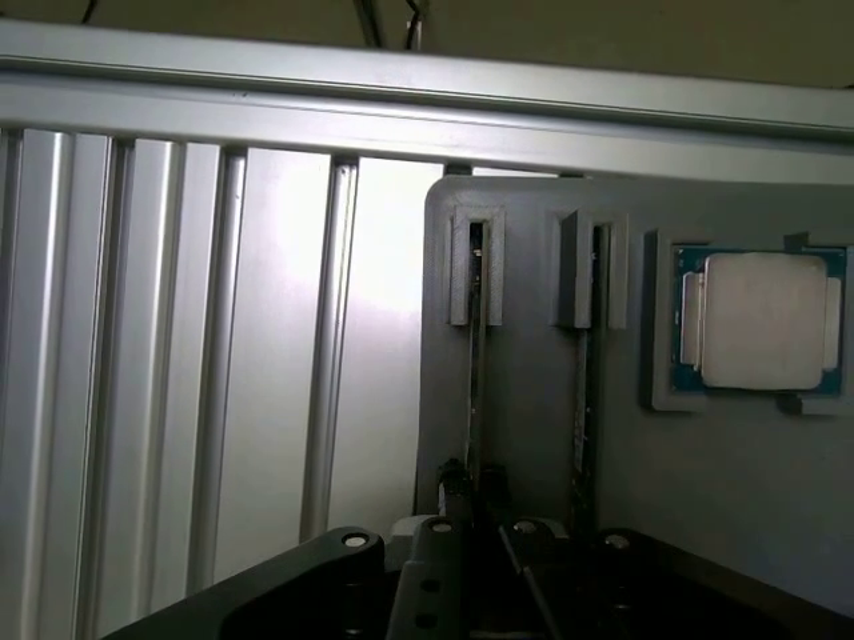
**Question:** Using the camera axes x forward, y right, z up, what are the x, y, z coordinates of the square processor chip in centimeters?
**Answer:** 15.9, 10.1, 0.2

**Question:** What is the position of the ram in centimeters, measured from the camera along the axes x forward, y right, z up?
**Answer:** 16.5, 1.5, -1.5

